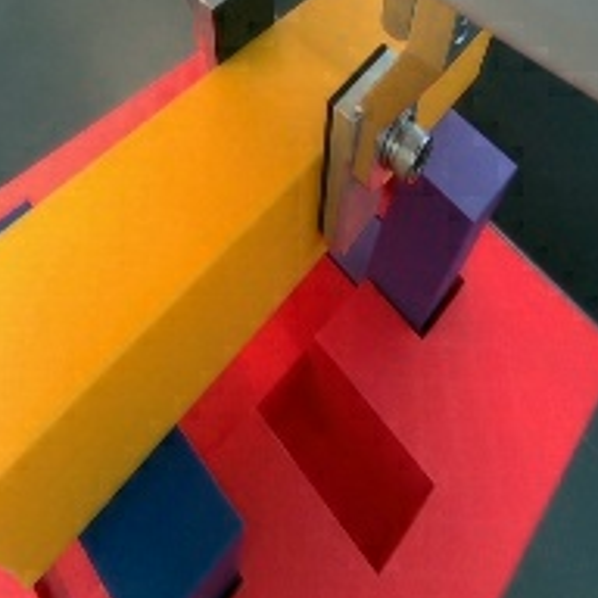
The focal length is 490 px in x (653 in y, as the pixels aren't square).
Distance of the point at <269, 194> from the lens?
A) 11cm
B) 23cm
A) 11cm
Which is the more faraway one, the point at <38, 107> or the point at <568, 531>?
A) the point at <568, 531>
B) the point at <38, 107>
B) the point at <38, 107>
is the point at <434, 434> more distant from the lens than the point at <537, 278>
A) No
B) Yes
A) No
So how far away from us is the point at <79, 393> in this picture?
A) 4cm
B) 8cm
B) 8cm
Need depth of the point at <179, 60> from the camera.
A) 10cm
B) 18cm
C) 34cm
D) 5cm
C) 34cm
